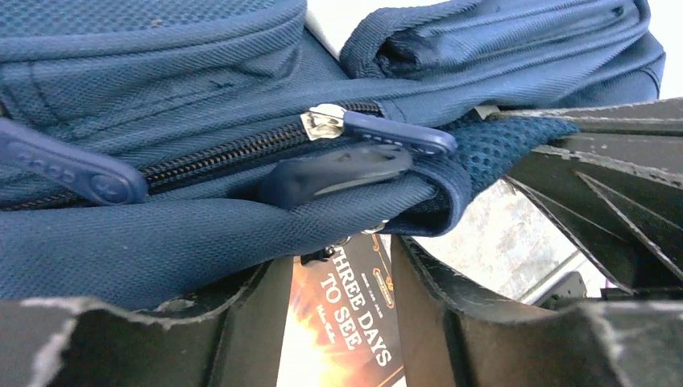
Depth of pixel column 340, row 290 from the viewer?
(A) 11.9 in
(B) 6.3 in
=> (A)
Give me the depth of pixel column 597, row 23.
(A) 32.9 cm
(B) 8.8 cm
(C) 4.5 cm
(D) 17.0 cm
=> (D)
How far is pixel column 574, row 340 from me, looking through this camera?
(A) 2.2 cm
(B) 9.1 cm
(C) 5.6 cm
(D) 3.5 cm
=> (D)
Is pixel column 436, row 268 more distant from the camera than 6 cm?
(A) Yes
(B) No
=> (A)
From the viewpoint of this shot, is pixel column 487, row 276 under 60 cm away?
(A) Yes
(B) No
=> (A)
